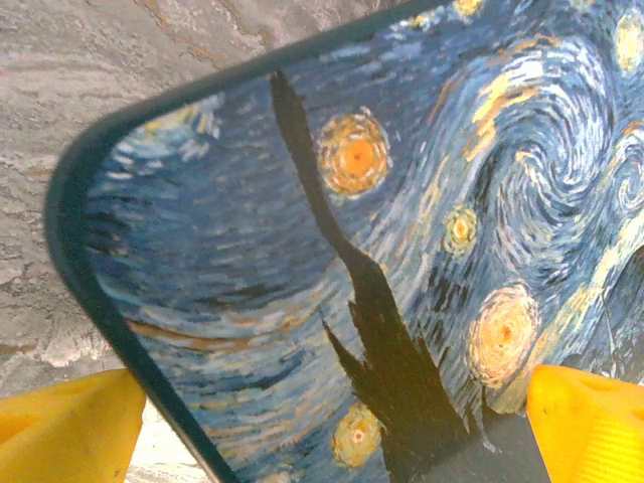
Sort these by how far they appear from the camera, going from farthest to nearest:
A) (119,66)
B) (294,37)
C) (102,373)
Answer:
1. (294,37)
2. (119,66)
3. (102,373)

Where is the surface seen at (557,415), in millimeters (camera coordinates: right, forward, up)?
(48, 82, -36)

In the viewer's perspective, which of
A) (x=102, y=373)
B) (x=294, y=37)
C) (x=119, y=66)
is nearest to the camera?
(x=102, y=373)

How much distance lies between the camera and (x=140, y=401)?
0.307ft

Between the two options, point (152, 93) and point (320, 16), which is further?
point (320, 16)

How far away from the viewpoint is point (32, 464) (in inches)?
2.41

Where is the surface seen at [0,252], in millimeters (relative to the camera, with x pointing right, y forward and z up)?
(-83, 99, -3)

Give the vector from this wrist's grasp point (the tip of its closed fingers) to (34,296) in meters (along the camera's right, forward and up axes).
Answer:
(-0.079, 0.011, 0.021)

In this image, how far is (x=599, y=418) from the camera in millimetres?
70

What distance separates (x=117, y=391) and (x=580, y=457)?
0.309 feet

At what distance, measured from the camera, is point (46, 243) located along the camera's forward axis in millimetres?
103

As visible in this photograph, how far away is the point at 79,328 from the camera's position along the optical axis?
11.0cm

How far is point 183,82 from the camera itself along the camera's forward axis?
115 mm

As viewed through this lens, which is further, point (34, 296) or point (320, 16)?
point (320, 16)

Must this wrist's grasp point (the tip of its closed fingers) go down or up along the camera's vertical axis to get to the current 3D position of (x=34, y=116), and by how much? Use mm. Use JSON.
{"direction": "up", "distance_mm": 67}

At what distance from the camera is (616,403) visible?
70mm

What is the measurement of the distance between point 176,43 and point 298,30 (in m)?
0.040

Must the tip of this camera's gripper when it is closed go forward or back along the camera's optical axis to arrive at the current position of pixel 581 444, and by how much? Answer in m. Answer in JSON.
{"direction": "back", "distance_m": 0.018}

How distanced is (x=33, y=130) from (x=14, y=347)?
0.057 m

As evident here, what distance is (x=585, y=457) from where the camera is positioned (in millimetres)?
74

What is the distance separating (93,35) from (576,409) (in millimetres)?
142

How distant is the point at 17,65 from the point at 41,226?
40 millimetres

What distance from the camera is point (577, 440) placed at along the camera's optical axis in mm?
76

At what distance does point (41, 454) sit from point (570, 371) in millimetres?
100

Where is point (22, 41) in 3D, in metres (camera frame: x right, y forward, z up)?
(-0.074, 0.095, 0.049)

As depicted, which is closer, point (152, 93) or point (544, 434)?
point (544, 434)

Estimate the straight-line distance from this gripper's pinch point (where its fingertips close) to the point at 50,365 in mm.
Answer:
79
